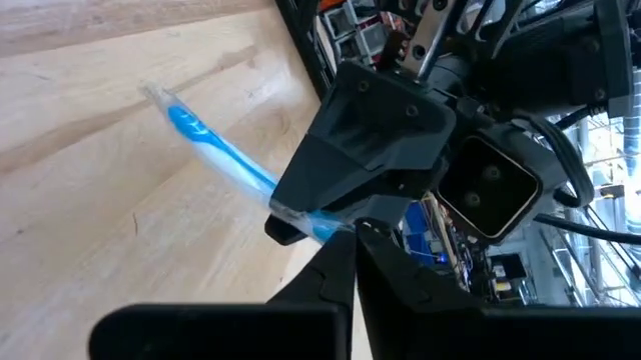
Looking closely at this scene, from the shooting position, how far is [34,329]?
14.1 centimetres

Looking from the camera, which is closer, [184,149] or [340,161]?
[340,161]

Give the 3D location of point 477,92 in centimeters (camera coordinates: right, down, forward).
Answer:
(8.5, -4.9, 17.5)

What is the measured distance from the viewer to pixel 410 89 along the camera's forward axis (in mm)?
140

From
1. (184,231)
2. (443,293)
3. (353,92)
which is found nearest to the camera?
(443,293)

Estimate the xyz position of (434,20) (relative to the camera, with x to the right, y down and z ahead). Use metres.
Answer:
(0.048, -0.068, 0.136)

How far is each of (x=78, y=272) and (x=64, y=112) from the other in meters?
0.087

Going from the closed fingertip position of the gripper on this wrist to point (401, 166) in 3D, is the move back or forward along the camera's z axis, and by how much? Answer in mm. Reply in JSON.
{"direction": "forward", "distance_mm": 37}

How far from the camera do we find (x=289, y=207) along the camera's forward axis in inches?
4.83

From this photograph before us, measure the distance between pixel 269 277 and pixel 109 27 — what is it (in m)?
0.228

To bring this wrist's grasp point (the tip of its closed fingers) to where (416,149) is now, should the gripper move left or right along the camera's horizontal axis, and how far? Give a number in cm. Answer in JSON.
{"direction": "right", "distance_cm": 3.1}

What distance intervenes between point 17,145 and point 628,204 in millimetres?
4762

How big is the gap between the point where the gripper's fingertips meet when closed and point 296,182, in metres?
0.034

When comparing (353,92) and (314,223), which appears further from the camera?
(353,92)

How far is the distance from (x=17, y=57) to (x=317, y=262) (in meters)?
0.193

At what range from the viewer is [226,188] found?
27.6 centimetres

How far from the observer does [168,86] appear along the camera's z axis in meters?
0.245

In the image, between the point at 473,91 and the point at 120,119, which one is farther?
the point at 120,119

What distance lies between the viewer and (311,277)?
0.222 feet

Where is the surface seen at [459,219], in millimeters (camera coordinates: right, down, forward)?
(76, 21, 178)

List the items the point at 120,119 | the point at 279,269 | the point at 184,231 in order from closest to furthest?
the point at 120,119
the point at 184,231
the point at 279,269

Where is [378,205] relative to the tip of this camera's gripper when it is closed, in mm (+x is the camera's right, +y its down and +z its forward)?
(18, -6, 55)

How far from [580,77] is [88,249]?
0.868ft

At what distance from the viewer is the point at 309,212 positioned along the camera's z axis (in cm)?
12.2

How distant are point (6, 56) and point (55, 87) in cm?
2.2

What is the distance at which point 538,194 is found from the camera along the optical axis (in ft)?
0.502

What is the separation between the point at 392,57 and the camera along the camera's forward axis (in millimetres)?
155
